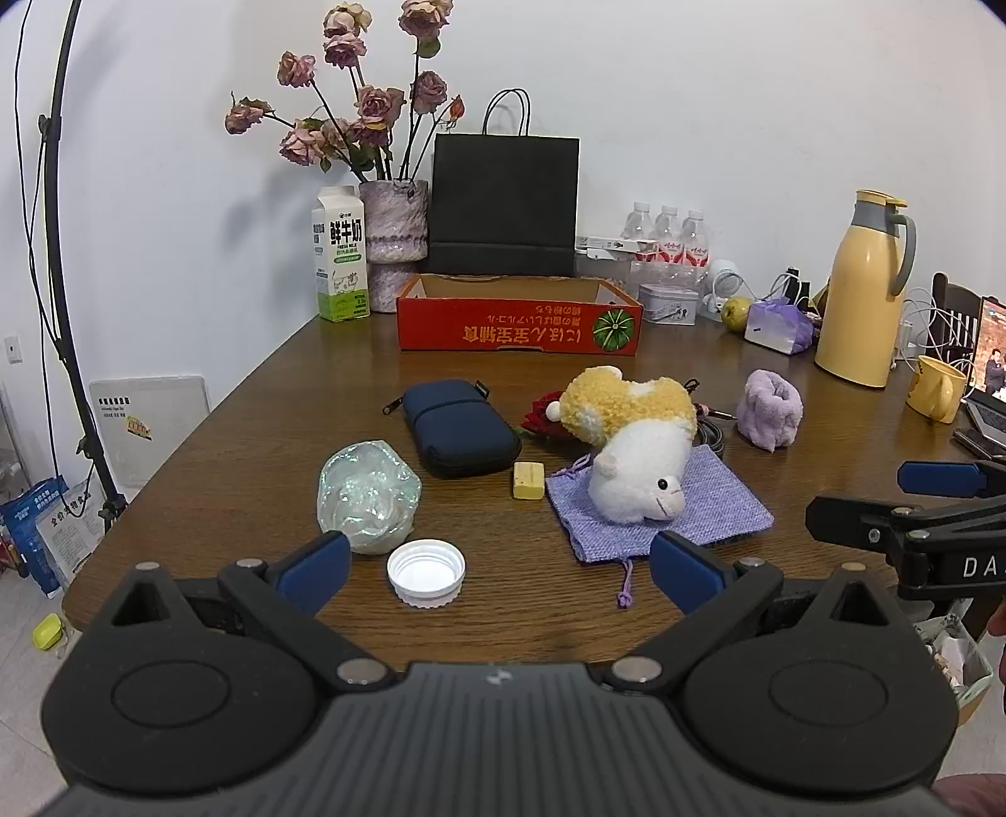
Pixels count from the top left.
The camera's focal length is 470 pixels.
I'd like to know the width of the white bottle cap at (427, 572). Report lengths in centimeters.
4.2
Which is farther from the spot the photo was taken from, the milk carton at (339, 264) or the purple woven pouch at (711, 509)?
milk carton
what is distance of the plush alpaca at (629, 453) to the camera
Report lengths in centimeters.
28.2
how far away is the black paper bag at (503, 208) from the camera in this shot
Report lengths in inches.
29.8
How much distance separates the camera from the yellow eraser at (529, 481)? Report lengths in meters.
0.323
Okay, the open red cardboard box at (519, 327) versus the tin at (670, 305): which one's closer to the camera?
open red cardboard box
